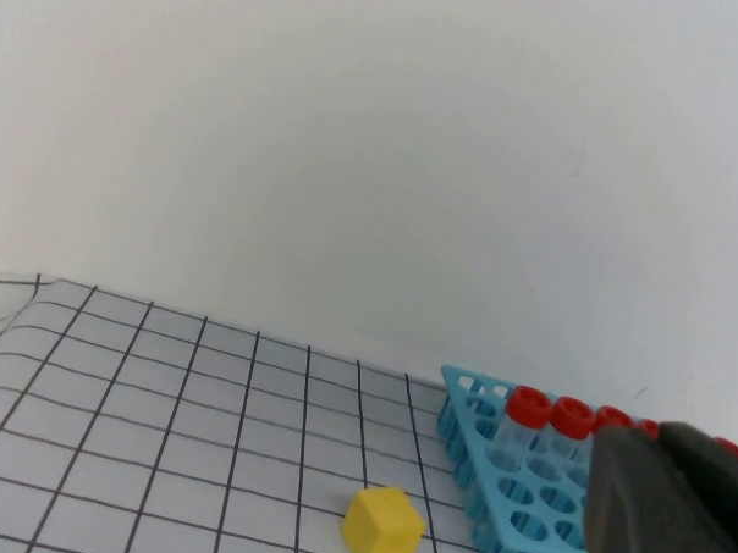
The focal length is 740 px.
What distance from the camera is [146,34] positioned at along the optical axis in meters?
0.610

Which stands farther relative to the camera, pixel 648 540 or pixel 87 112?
pixel 87 112

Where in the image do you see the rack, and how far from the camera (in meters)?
(510, 502), 0.512 meters

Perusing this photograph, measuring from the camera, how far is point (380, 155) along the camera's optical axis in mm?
649

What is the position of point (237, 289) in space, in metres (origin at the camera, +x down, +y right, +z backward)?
(0.013, -0.124, -0.701)

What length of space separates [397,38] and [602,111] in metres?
0.183

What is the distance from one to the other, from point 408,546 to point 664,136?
1.316ft

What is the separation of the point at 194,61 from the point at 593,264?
39.2cm

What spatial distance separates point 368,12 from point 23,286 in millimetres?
392

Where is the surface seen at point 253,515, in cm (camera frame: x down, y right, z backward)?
(15.9, -7.7, -49.3)

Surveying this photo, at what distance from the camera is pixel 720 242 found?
67.5 centimetres

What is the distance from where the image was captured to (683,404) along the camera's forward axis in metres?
0.745

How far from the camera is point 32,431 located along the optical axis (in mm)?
496

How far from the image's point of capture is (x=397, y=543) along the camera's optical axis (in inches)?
18.93

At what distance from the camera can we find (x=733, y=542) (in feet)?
0.270

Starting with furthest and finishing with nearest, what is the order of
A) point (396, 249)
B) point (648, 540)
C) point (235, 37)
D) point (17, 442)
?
point (396, 249)
point (235, 37)
point (17, 442)
point (648, 540)

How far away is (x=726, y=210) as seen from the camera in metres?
0.663

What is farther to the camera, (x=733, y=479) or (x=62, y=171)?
(x=62, y=171)
